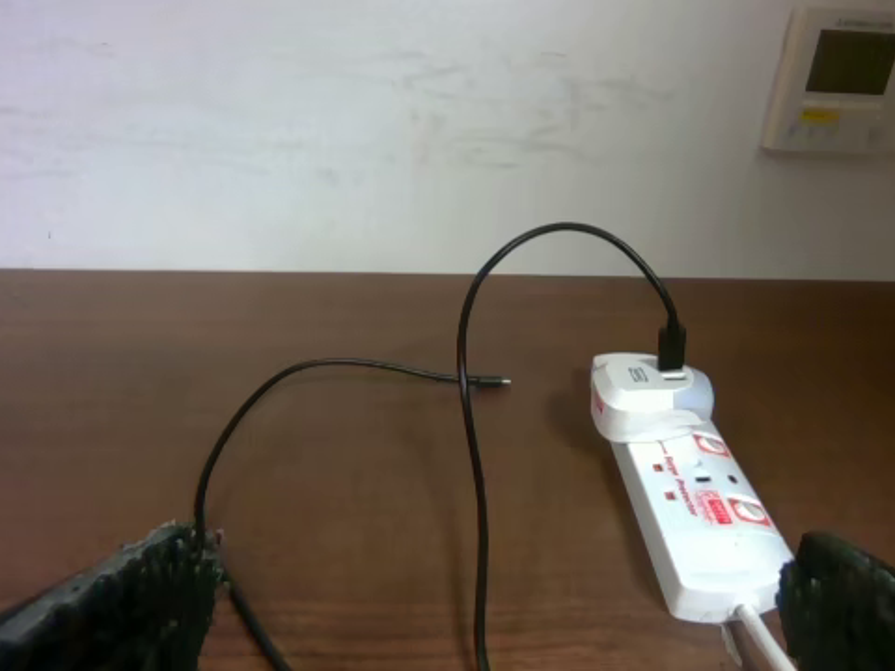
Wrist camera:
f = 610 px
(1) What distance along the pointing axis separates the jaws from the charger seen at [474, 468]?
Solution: Something like 8.3 inches.
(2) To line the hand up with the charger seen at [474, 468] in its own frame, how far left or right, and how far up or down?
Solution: Move 0.8 inches left and 5.6 inches down.
